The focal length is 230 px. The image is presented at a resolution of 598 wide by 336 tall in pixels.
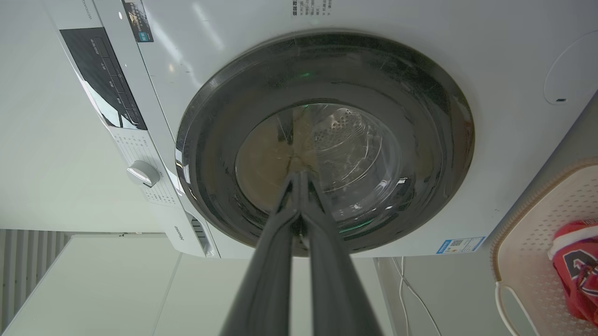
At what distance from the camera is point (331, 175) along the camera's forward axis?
50.6cm

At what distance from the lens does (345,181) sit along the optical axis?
51.6cm

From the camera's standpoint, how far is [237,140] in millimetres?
358

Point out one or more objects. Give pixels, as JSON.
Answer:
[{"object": "basket", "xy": [537, 252]}]
